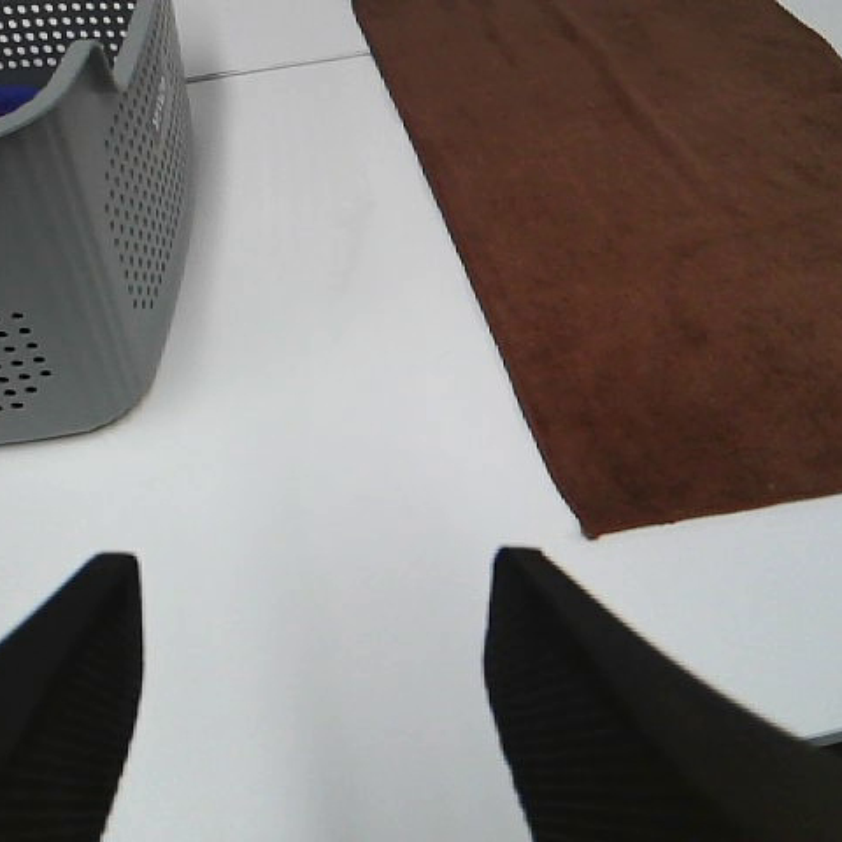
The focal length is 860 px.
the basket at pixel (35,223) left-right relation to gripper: left
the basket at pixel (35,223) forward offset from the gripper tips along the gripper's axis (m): 0.257
